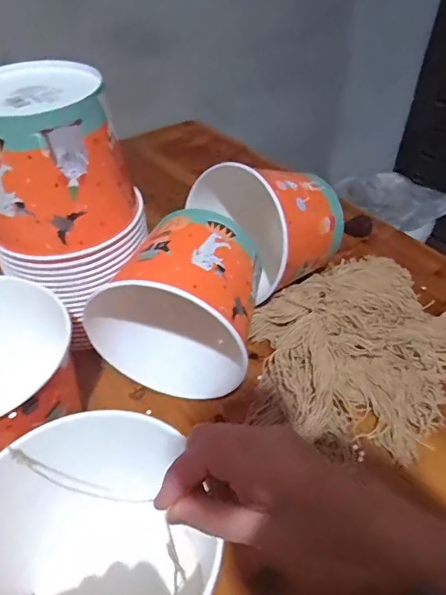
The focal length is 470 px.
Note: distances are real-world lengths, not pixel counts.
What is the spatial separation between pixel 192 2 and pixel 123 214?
1.242 metres

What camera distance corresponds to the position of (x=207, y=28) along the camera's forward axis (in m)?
1.477

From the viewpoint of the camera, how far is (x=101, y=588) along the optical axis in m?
0.368

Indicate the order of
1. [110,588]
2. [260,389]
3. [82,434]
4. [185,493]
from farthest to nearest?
[260,389] → [110,588] → [82,434] → [185,493]

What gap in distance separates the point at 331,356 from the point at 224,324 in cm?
16.3

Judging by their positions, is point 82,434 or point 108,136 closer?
point 82,434

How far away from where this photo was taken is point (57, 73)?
437 mm

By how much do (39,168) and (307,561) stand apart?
39.4 centimetres

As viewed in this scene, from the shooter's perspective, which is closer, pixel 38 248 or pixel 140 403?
pixel 38 248

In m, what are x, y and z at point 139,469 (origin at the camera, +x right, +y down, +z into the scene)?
(-0.059, 0.122, 0.329)

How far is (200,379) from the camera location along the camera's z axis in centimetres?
50.3

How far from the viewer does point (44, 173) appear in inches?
15.87

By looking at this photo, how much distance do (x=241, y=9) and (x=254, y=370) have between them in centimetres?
127.5

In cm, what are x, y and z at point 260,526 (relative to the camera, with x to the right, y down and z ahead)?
(2.0, 12.6, 25.6)

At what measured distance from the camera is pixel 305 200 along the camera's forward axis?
1.716 ft

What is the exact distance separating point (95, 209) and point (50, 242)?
54 millimetres

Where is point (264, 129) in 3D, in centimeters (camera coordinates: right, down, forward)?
(15.2, -62.2, 172.0)

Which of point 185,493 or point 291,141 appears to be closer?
point 185,493

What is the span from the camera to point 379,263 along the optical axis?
0.609 meters

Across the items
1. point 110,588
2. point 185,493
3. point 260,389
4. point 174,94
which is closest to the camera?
point 185,493

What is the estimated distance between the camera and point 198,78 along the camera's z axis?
1.622 meters

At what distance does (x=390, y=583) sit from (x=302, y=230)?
1.104 feet

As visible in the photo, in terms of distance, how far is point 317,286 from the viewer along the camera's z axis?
0.574m
